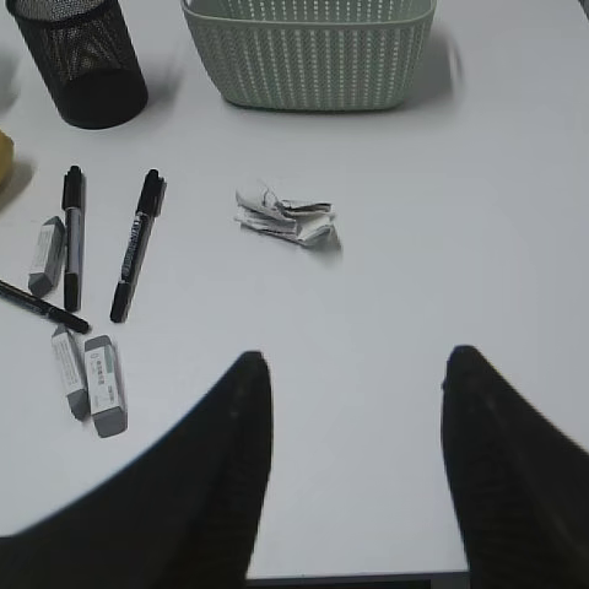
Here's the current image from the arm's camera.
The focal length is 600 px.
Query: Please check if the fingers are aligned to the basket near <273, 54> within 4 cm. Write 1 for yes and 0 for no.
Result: 0
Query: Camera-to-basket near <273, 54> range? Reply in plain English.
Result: The range from the camera to the basket near <273, 54> is 45.8 cm.
